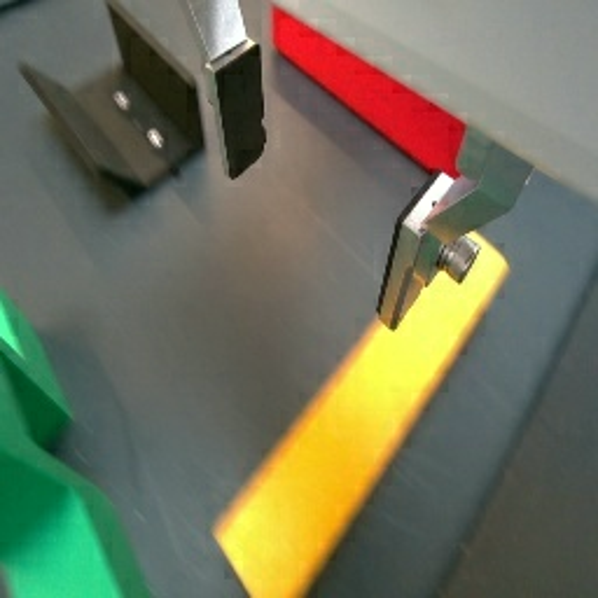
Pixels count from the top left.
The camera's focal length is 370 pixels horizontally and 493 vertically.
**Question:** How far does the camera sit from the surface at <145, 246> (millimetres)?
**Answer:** 260 millimeters

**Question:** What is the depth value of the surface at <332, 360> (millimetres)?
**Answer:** 230 millimeters

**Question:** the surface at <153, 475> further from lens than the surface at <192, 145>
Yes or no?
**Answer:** no

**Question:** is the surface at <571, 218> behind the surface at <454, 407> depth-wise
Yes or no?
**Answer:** yes

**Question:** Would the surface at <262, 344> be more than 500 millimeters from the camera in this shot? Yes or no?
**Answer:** no

